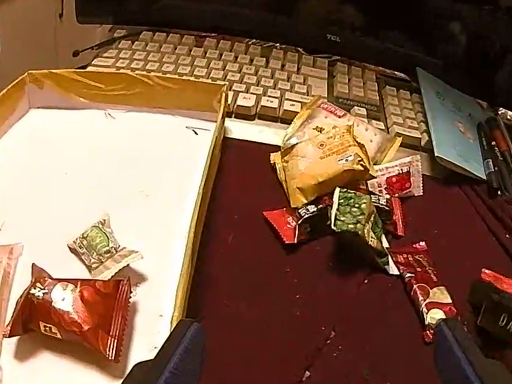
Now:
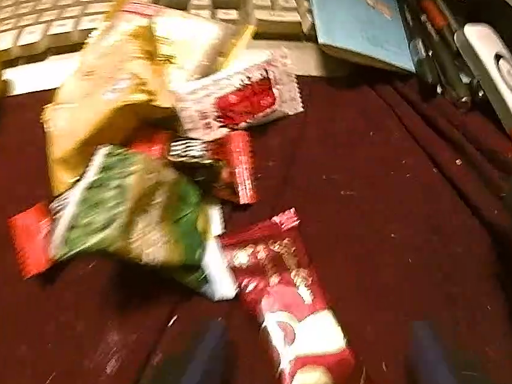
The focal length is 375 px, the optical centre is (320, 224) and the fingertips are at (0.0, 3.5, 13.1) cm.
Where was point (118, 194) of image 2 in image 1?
[358, 210]
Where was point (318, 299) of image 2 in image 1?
[439, 281]
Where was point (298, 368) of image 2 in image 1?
[430, 307]
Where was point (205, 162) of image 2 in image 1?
[386, 208]
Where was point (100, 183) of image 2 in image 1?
[346, 204]
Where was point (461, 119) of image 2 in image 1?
[511, 211]
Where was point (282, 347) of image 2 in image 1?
[422, 298]
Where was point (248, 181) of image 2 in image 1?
[401, 224]
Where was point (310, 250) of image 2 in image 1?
[433, 261]
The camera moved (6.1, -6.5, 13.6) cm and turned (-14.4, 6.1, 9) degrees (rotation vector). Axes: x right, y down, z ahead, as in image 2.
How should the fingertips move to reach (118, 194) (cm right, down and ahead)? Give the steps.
In image 1: (358, 210)
Lens distortion: too large to triangulate
Depth by eye ≈ 11.3 cm
Right of the camera ≈ -6.8 cm
Down from the camera ≈ -1.0 cm
From the fingertips = (right, down, depth) − fingertips = (-6.8, -1.0, 11.3) − (0.0, 3.5, 13.1) = (-6.8, -4.5, -1.8) cm
Would closing now pinch that exact spot? no
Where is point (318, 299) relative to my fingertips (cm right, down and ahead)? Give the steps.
In image 1: (439, 281)
Lens distortion: small
With the camera's turn undone = (439, 281) rotated by (14.4, -6.1, -9) degrees = (396, 171)
Parallax in y = 171 − 299 = -128 px
Pixels from centre = 171 − 224 = -53 px
Depth = (focal length × move down − pixels from centre × move ahead) / parallax = (375 × (-6.5) − (-53) × 13.6) / (-128) = (-2437.5 − (-720.8)) / (-128) = -1716.7 / (-128) = 13.4 cm
Right of the camera = (x − centre x) × depth / focal length = (318 − 320) × 13.4 / 375 = -0.1 cm
Down from the camera = (y − centre y) × depth / focal length = (299 − 224) × 13.4 / 375 = 2.7 cm
From the fingertips = (right, down, depth) − fingertips = (-0.1, 2.7, 13.4) − (0.0, 3.5, 13.1) = (-0.1, -0.8, 0.3) cm
Would closing now pinch that exact spot? maybe
